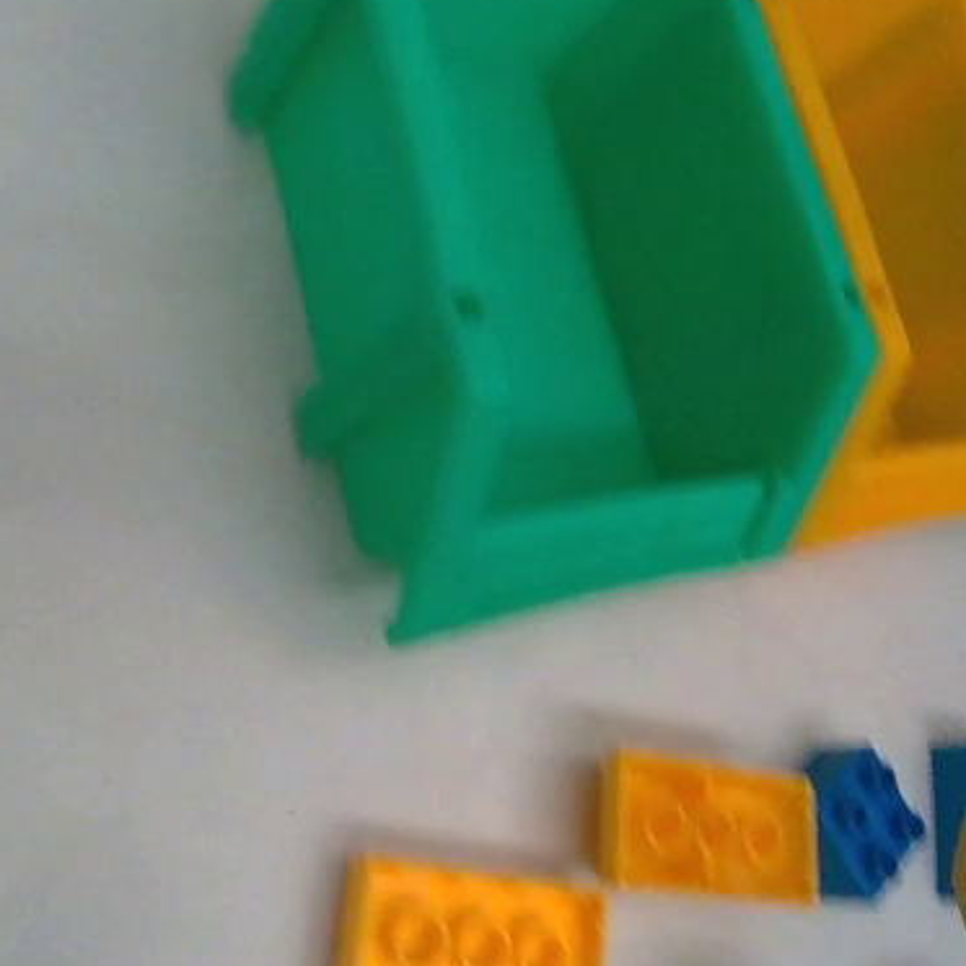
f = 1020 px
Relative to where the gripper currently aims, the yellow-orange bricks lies 1 centimeter right and 12 centimeters down.
